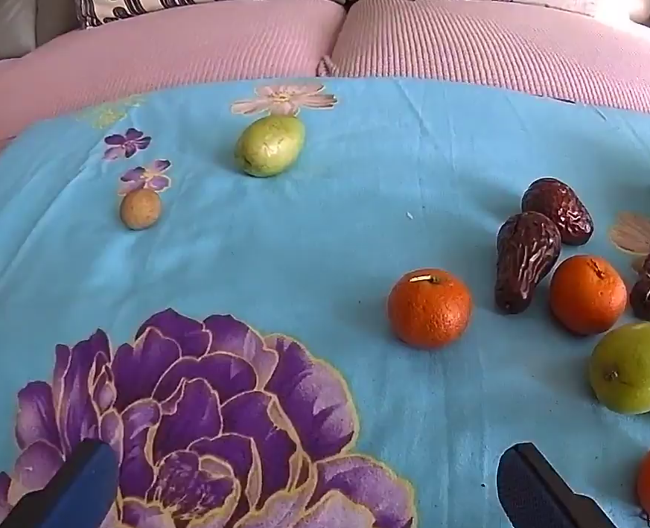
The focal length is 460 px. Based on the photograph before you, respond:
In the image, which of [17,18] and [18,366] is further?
[17,18]

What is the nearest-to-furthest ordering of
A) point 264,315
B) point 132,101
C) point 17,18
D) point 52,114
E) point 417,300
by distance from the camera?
1. point 417,300
2. point 264,315
3. point 132,101
4. point 52,114
5. point 17,18

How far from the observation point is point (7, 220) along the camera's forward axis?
0.277m

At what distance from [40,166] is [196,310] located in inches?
9.42

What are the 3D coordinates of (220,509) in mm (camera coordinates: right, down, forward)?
(-37, 86, 142)

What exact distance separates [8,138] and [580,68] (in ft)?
2.383

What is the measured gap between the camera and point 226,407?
0.562ft

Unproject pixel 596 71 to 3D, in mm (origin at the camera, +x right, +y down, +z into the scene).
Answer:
(316, -232, 431)

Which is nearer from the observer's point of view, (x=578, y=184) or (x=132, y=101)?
(x=578, y=184)

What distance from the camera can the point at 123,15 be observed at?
0.720 m

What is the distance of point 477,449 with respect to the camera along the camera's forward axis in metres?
0.155

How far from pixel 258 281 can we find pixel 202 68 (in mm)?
374

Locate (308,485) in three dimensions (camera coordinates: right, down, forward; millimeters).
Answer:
(-5, 78, 149)

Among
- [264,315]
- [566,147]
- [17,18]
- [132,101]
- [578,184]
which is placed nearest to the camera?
[264,315]

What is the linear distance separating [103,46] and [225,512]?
0.712 m

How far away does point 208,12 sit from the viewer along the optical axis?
672 mm

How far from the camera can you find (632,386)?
0.146m

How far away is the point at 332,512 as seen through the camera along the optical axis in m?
0.142

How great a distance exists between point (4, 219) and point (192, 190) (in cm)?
15.2

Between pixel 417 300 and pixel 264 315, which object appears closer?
pixel 417 300

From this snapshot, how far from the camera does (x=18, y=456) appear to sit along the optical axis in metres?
0.153

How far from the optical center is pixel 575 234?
0.229 m

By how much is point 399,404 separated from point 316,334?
5.0 cm
